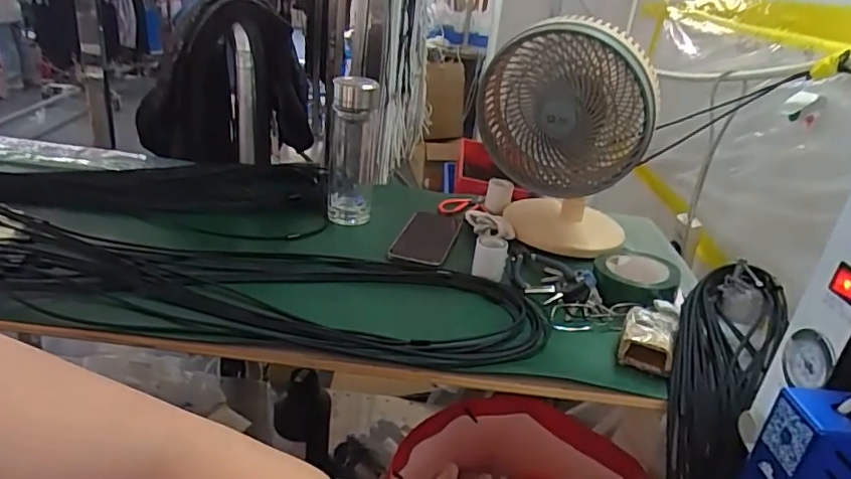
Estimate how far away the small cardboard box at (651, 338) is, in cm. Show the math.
Edges: (660, 300), (642, 371)
True size across the line of sight ≈ 8.1 cm
Size in the image = √((660 - 642)² + (371 - 300)²) = 73 px
Focal length ≈ 560 px
Depth = focal length × true size / size in the image = 560 × 8.1 / 73 = 62.1 cm
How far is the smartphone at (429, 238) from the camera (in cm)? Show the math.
Edges: (388, 256), (461, 216)
True size across the line of sight ≈ 12.3 cm
Size in the image = √((461 - 388)² + (256 - 216)²) = 83 px
Depth = focal length × true size / size in the image = 560 × 12.3 / 83 = 83.0 cm
